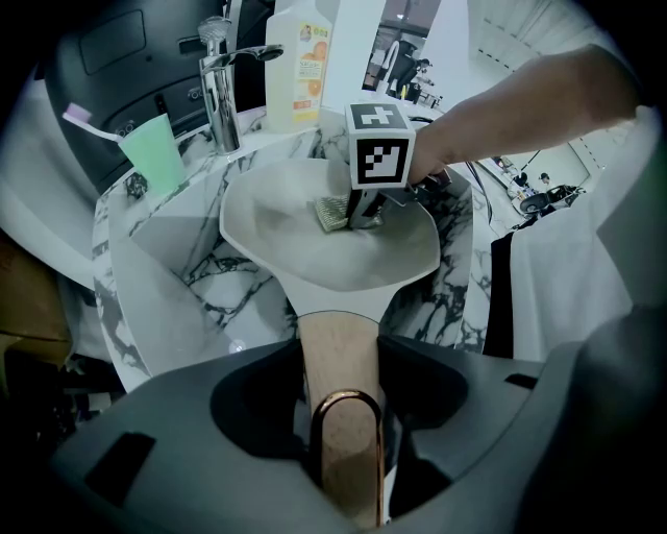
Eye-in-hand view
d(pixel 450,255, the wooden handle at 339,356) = 16.5 cm
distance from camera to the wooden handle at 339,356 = 8.1 cm
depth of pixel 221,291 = 23.2 cm
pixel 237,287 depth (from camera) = 24.0 cm
